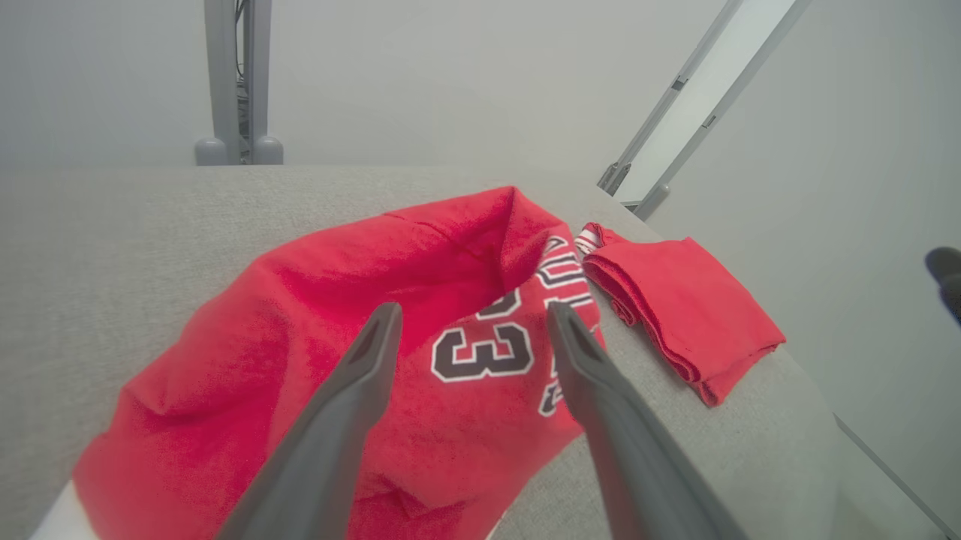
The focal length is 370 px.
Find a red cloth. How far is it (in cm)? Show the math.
Position in the image: (672, 289)
Endpoints: (611, 231), (748, 369)
Apparent size = √((748 - 611)² + (369 - 231)²) = 194 px
Physical size ≈ 17.6 cm
Distance from the camera = focal length × physical size / apparent size = 370 × 17.6 / 194 = 33.6 cm
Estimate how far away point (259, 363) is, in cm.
13.1
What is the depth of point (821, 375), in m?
0.78
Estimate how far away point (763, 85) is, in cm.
85.5
